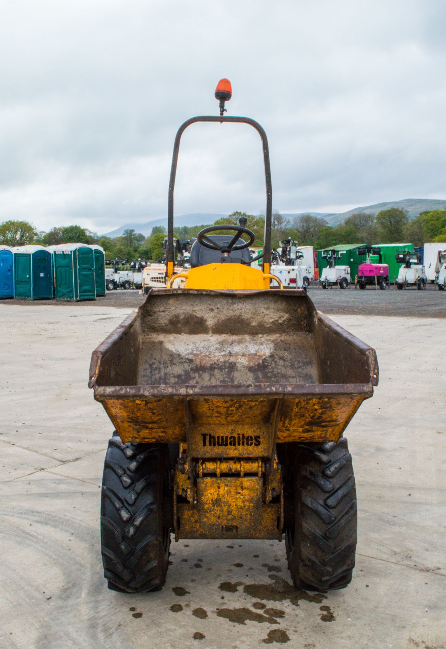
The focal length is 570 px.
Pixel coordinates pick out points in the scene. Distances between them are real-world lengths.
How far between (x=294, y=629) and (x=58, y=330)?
37.6ft

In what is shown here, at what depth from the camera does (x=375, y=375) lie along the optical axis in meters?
2.17

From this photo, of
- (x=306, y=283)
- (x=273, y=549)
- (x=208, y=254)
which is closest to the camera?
(x=273, y=549)

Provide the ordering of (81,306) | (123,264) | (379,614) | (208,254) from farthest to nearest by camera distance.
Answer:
(123,264) > (81,306) > (208,254) > (379,614)

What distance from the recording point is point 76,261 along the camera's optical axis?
24703 mm

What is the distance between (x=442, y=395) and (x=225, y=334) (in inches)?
152

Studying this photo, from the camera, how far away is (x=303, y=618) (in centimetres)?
250

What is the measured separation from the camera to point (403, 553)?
3.07 m

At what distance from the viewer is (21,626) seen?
8.05 ft

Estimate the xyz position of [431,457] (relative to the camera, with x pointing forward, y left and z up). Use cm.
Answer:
(447, -163, -104)

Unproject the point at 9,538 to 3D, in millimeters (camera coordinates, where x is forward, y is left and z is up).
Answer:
(3227, 1200, -1209)

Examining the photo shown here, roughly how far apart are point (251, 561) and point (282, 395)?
1381mm

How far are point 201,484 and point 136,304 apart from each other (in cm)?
1909

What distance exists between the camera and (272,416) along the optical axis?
2.25 m

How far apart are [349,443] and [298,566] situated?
7.81 ft

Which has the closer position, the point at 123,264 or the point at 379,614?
the point at 379,614

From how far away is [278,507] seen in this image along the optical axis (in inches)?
102

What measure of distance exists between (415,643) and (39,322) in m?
13.8

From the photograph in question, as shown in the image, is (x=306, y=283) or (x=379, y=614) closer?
(x=379, y=614)

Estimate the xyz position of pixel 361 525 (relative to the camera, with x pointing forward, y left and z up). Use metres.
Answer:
(3.39, -0.82, -1.19)

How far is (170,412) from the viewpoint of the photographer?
220 cm

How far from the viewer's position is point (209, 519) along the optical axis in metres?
2.46

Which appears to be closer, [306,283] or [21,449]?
[21,449]
